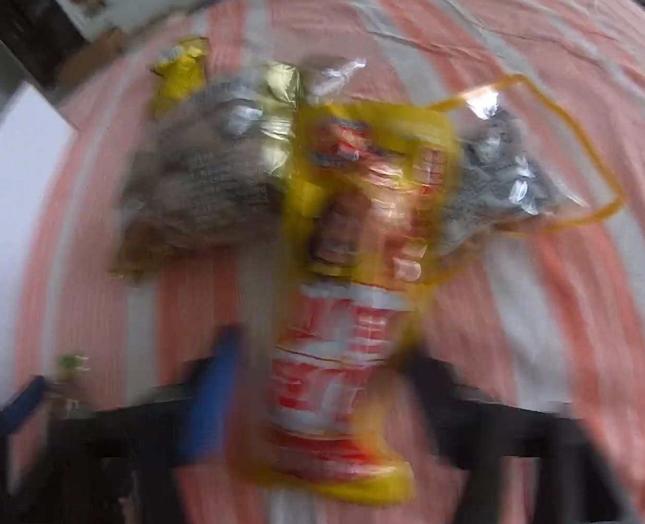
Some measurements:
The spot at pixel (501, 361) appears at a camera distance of 113 millimetres.
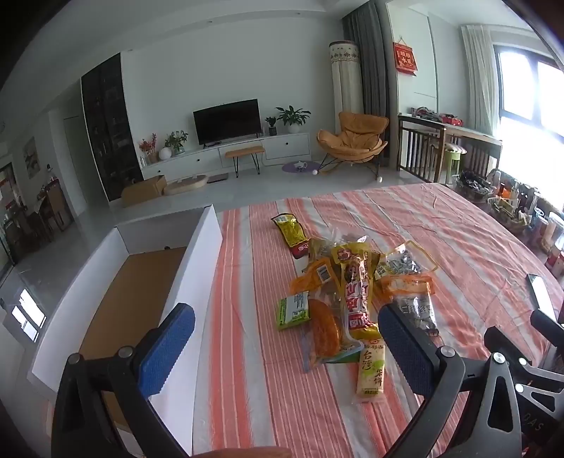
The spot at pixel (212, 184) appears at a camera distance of 2507 millimetres.
